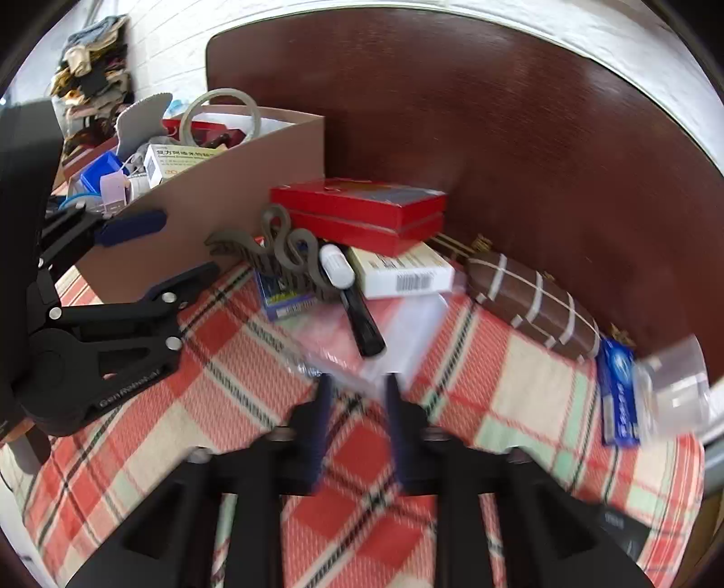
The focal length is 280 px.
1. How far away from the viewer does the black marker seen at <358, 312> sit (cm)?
16 cm
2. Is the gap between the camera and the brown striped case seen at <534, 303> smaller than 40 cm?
yep
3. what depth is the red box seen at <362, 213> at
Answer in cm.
17 cm
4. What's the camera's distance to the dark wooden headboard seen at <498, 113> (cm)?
15 cm
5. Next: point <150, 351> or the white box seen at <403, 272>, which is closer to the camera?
point <150, 351>
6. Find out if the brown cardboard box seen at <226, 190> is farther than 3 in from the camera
yep
